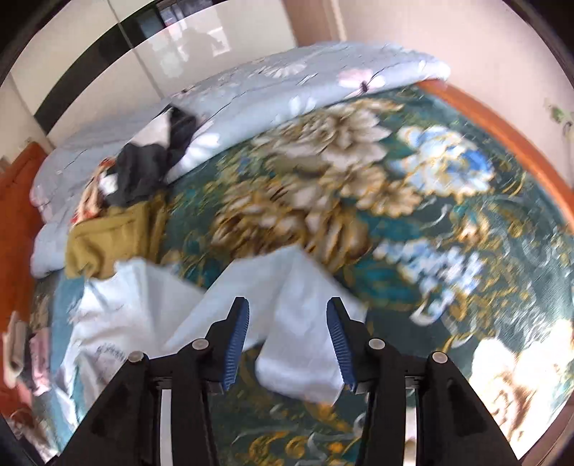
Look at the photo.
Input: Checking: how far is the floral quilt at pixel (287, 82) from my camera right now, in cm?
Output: It's roughly 43 cm from the lens.
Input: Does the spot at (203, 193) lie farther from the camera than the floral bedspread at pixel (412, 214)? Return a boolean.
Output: true
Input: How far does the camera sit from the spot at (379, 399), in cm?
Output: Close to 5 cm.
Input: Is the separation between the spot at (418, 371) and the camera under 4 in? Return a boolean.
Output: true
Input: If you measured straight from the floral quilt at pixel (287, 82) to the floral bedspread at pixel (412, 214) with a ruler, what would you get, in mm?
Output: It comes to 431 mm.
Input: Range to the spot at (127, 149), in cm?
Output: Roughly 37 cm from the viewpoint.
